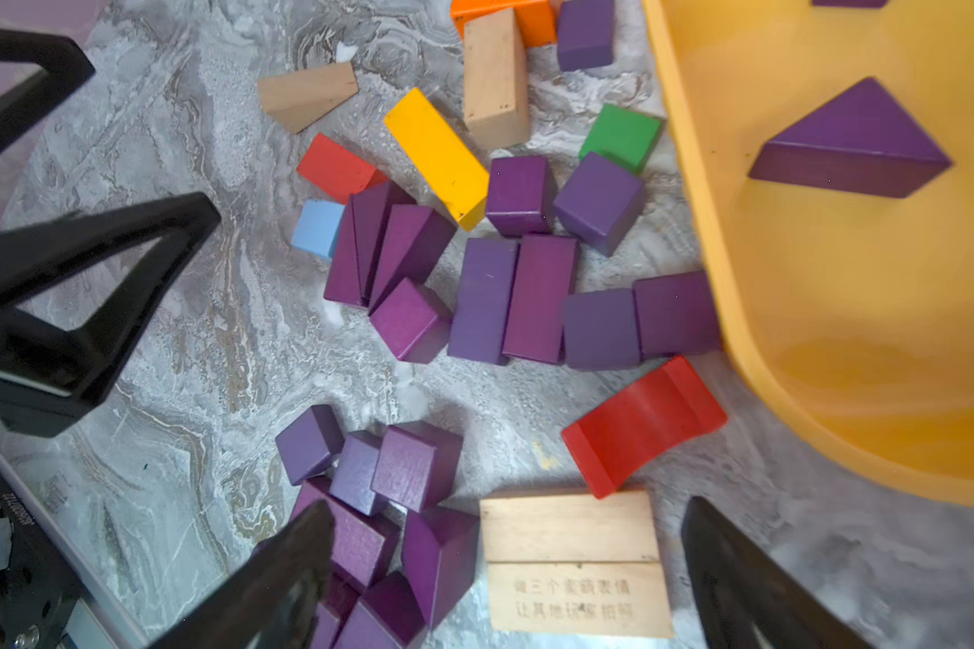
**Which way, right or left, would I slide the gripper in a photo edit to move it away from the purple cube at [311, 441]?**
Right.

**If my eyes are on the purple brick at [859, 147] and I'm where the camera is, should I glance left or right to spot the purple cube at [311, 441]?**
Left.

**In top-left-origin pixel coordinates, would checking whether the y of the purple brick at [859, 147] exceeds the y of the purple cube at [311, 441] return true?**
No.

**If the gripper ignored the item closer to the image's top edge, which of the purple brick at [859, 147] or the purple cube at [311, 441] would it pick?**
The purple cube.

